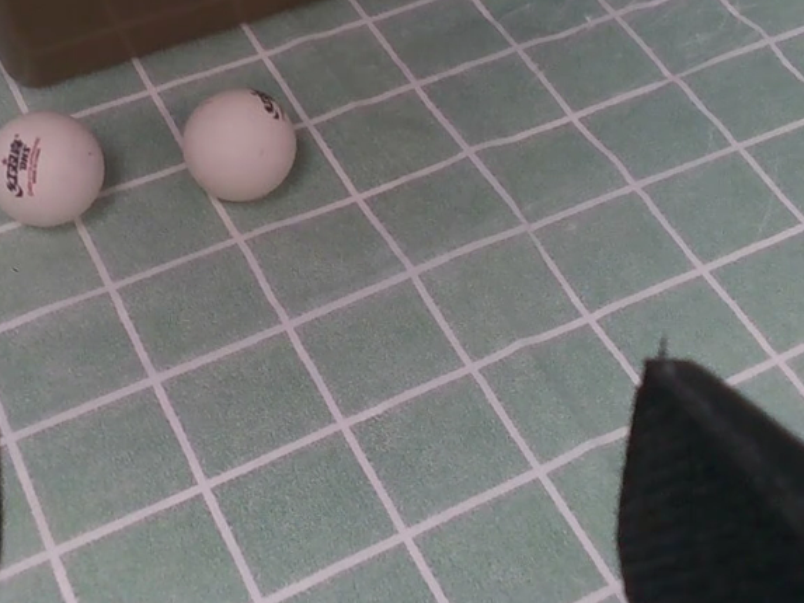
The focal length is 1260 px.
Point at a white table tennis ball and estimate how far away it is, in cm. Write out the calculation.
Position in the image: (239, 142)
Endpoints: (208, 99), (270, 192)
Size in the image = sqrt((270 - 208)^2 + (192 - 99)^2) = 112 px
True size: about 3.9 cm
Depth = focal length * true size / size in the image = 1260 * 3.9 / 112 = 43.9 cm
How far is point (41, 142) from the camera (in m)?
0.414
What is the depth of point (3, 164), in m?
0.415
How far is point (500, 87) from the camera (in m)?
0.497
